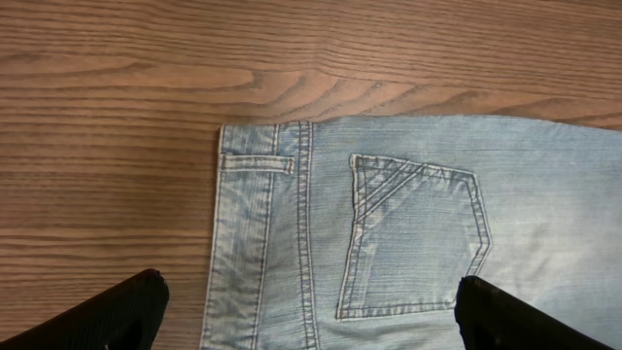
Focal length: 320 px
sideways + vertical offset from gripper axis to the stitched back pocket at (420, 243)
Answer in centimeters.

9.2 cm right and 9.5 cm down

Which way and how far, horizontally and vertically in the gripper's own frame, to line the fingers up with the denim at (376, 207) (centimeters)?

5.3 cm right and 6.4 cm down

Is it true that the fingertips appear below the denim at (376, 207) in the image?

yes

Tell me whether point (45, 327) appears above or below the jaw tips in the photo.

below

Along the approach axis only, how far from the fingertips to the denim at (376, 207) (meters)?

approx. 0.150 m

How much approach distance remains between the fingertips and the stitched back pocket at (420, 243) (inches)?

approx. 5.6 in

